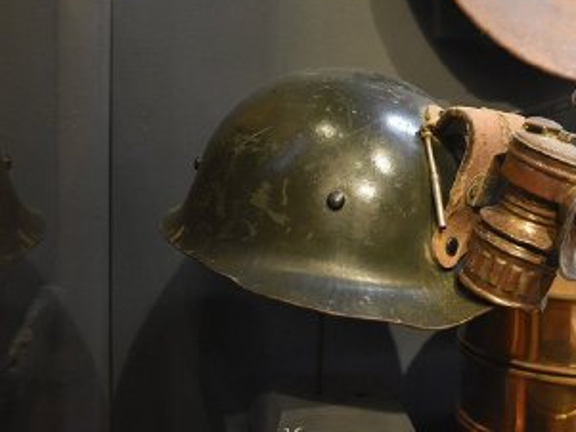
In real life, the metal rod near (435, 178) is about 74 mm long.
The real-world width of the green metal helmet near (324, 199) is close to 234 mm.
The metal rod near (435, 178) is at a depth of 924 mm.
